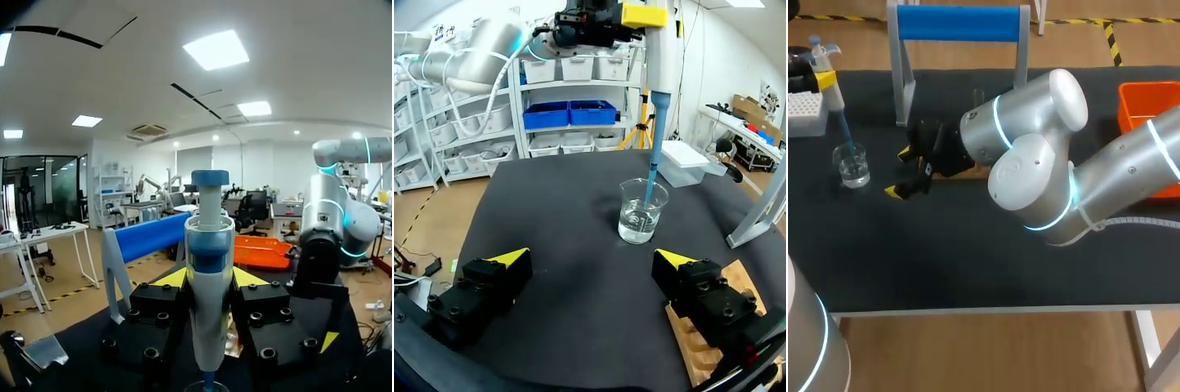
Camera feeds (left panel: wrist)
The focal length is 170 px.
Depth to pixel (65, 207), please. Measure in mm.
4441
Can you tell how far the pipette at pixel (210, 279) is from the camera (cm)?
8.7
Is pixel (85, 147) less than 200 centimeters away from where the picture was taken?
No
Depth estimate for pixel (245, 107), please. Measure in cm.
287.6
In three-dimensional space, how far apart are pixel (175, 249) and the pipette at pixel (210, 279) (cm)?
269.8
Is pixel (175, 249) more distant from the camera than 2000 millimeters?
Yes
